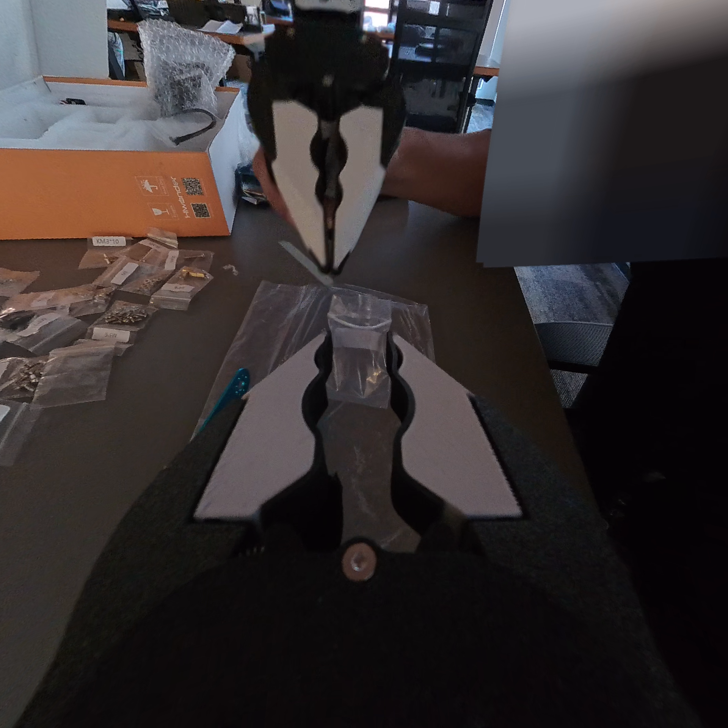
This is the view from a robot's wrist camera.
Prompt: I want to know how far the surface at <564, 504> is from the camera.
Response: Somewhere near 6.5 cm.

Prompt: What depth does the camera see the table near <158, 433> at?
Response: Depth: 20.5 cm.

Prompt: Okay, the small zip bag near <358, 353> versus the plastic sheet near <276, 333>: which one's closer to the camera?
Response: That's the small zip bag.

Prompt: What distance separates the surface at <562, 411> from the camera?
Response: Roughly 24.3 cm from the viewpoint.

